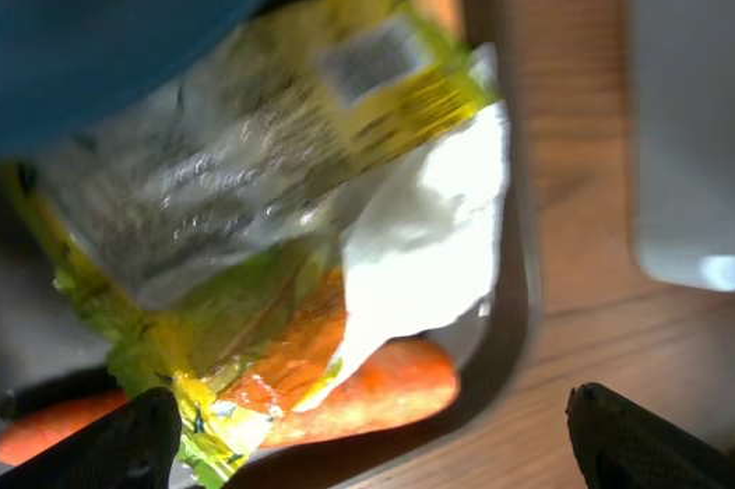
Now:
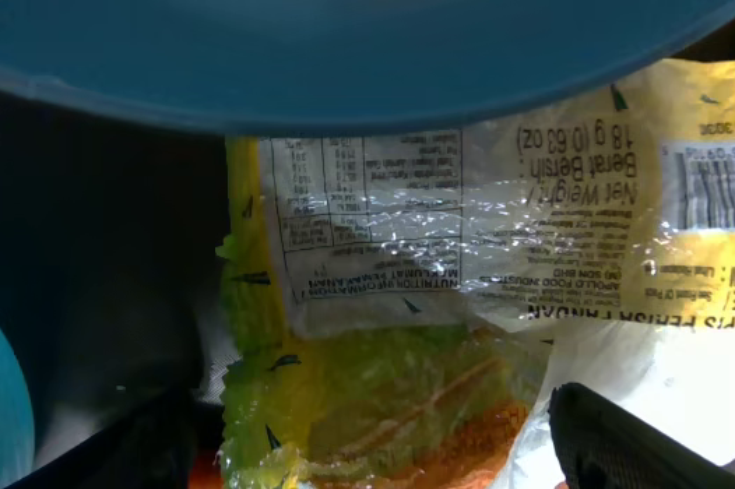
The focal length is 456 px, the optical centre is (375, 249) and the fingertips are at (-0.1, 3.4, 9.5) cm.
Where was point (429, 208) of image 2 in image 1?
[194, 175]
